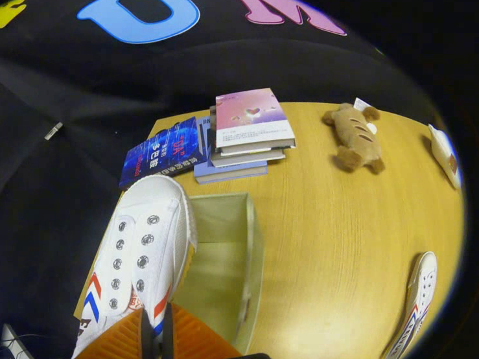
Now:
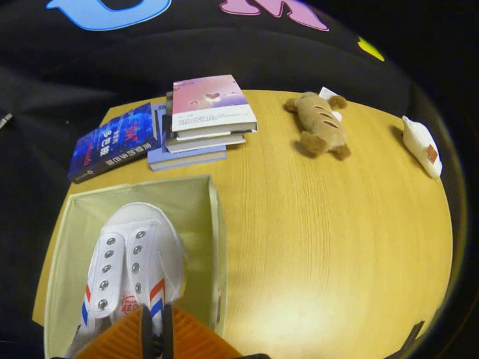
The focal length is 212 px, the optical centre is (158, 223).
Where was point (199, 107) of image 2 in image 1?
[241, 123]
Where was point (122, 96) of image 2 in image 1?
[168, 108]
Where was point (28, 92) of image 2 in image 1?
[76, 103]
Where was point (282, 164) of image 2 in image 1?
[319, 179]
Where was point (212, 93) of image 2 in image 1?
[253, 108]
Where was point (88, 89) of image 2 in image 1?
[135, 101]
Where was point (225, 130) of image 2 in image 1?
[265, 146]
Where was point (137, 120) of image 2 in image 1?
[184, 135]
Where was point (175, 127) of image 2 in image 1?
[219, 143]
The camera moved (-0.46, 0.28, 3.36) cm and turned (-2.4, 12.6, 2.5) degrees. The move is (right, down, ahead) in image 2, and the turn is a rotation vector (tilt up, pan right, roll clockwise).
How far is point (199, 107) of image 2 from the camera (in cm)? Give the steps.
In image 1: (241, 123)
Lens distortion: too large to triangulate
Depth ≈ 37.4 cm
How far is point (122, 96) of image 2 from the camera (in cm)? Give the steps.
In image 1: (168, 108)
Lens distortion: too large to triangulate
Depth ≈ 66.2 cm
